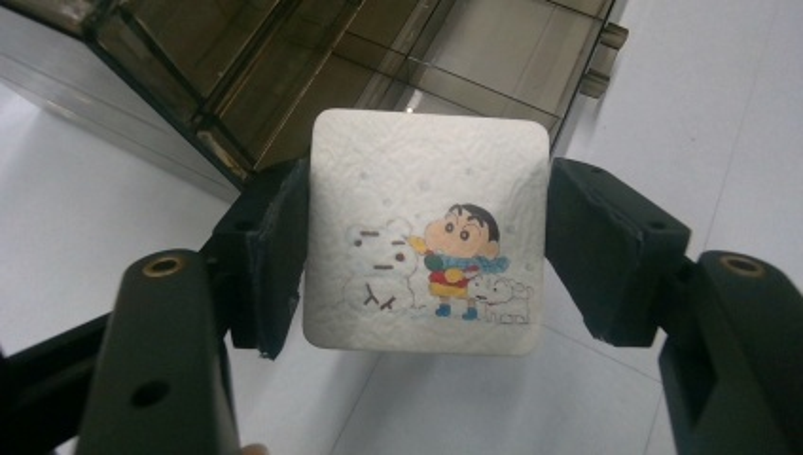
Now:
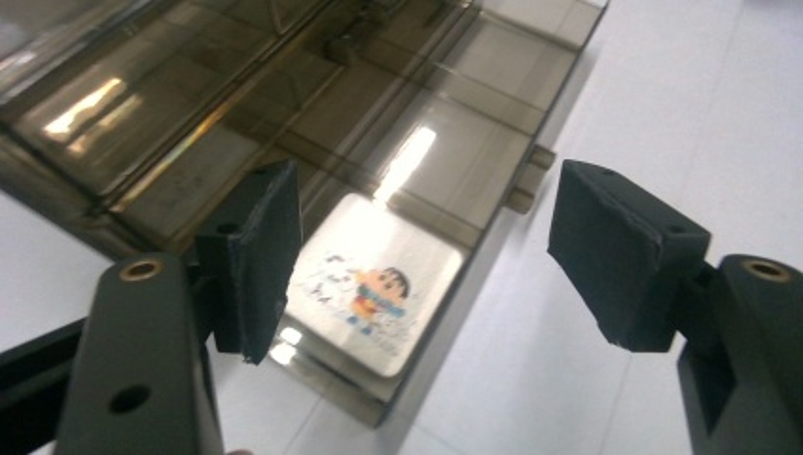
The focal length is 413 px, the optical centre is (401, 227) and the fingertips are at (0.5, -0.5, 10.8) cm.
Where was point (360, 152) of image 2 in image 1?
[420, 47]
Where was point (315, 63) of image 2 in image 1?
out of view
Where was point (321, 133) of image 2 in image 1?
[373, 31]
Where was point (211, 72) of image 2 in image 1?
out of view
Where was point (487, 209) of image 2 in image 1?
[555, 99]
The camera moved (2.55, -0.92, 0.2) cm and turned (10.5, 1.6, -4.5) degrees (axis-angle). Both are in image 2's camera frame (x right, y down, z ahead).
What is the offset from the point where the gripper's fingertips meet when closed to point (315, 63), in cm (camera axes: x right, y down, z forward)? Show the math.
Match in image 1: out of view, so can't triangulate
Depth ≈ 15.2 cm
Right of the camera = (x - centre x) * depth / focal length = (315 - 401) * 15.2 / 413 = -3.2 cm
Down from the camera = (y - centre y) * depth / focal length = (63 - 227) * 15.2 / 413 = -6.0 cm
Offset = (right, down, depth) - fingertips = (-3.2, -6.0, 15.2) - (0.5, -0.5, 10.8) = (-3.7, -5.5, 4.4) cm
Between the fingers? no
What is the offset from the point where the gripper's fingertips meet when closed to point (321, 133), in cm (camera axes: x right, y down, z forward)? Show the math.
Match in image 1: (373, 31)
Lens distortion: small
Without the rotation = (373, 31) rotated by (-10.5, -1.6, 4.5) degrees = (375, 115)
Shift in x = 375 - 321 = 54 px
Pixels from centre = 375 - 401 = -26 px
Depth = (focal length * move right - pixels from centre * move ahead) / shift = (413 * 2.55 - (-26) * 0.2) / 54 = (1053.15 - (-5.2)) / 54 = 1058.35 / 54 = 19.6 cm
Right of the camera = (x - centre x) * depth / focal length = (321 - 401) * 19.6 / 413 = -3.8 cm
Down from the camera = (y - centre y) * depth / focal length = (133 - 227) * 19.6 / 413 = -4.5 cm
Offset = (right, down, depth) - fingertips = (-3.8, -4.5, 19.6) - (0.5, -0.5, 10.8) = (-4.3, -4.0, 8.8) cm
Between the fingers? no
